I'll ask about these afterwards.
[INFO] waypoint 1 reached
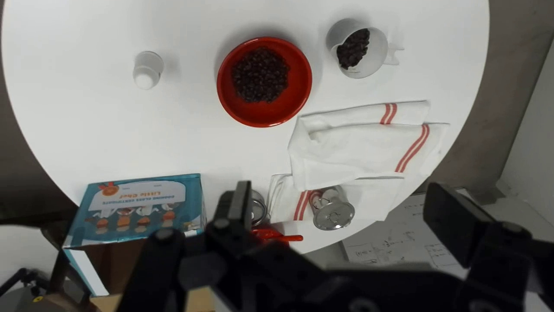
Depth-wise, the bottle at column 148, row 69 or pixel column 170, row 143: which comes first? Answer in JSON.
{"value": "bottle at column 148, row 69"}

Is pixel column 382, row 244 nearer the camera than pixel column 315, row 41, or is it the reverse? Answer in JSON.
{"value": "pixel column 315, row 41"}

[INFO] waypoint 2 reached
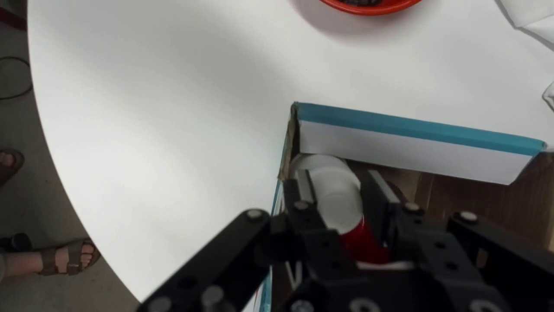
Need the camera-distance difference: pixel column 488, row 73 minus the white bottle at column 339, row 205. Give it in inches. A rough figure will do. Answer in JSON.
{"value_in": 7}

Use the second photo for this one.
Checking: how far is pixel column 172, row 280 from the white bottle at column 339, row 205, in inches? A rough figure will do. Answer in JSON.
{"value_in": 4}

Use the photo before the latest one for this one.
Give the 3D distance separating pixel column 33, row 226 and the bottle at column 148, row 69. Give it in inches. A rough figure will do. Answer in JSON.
{"value_in": 42}

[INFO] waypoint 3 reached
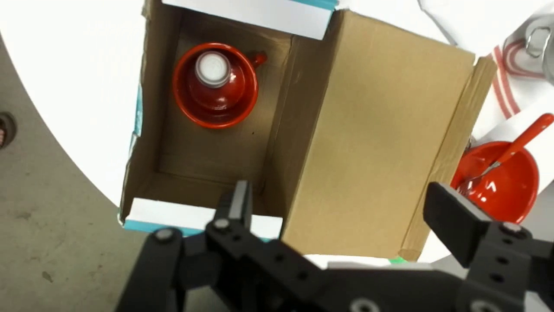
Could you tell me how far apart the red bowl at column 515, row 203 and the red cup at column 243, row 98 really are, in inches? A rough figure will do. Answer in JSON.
{"value_in": 18}

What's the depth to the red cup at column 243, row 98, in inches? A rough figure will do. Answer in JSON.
{"value_in": 15}

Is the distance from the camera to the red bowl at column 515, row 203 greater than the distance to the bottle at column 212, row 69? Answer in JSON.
{"value": true}

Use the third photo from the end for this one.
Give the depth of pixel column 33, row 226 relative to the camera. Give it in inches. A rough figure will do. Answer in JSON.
{"value_in": 46}

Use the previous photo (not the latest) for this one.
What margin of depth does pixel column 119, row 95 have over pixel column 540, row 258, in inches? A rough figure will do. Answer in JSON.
{"value_in": 10}

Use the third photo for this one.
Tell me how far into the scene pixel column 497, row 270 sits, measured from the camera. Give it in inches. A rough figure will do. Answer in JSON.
{"value_in": 3}

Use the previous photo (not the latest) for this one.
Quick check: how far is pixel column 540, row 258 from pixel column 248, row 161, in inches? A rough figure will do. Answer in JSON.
{"value_in": 11}

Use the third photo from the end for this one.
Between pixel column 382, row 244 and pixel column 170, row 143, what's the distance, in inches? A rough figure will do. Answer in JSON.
{"value_in": 45}

